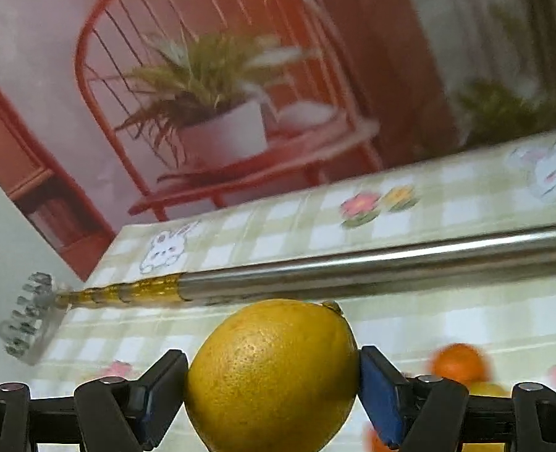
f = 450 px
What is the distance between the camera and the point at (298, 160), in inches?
~28.0 inches
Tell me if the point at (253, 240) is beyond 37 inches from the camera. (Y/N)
N
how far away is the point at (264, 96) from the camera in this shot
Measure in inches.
~25.6 inches
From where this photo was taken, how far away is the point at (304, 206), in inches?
~20.0 inches
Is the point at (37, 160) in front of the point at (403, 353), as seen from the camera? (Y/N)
N
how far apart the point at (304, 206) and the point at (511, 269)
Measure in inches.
~9.8 inches
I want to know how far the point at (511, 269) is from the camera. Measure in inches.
~12.2 inches
